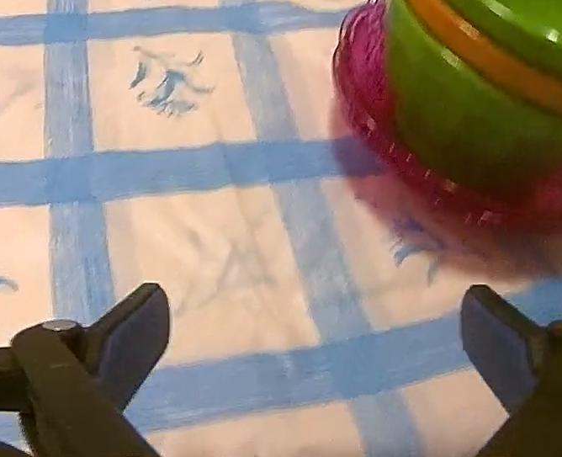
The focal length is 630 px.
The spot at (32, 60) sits 0.342 meters from the camera.
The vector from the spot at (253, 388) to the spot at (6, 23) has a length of 0.271 meters.
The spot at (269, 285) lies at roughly 0.289 meters from the camera.
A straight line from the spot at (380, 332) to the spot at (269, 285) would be 0.055 meters long.
